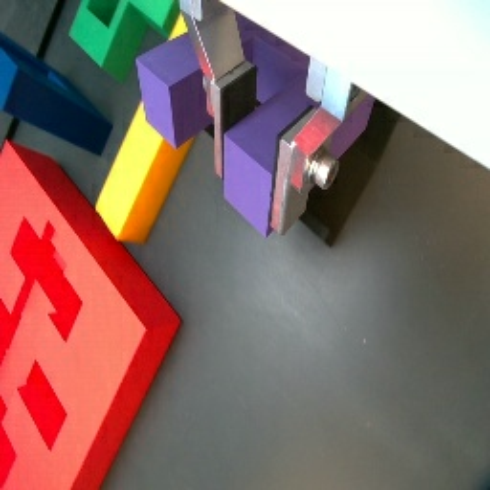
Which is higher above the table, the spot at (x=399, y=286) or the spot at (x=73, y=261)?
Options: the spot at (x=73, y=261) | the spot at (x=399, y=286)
the spot at (x=73, y=261)

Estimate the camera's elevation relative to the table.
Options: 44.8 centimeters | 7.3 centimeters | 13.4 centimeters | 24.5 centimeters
24.5 centimeters

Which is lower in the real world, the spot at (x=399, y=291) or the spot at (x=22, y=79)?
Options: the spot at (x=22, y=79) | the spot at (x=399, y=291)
the spot at (x=399, y=291)

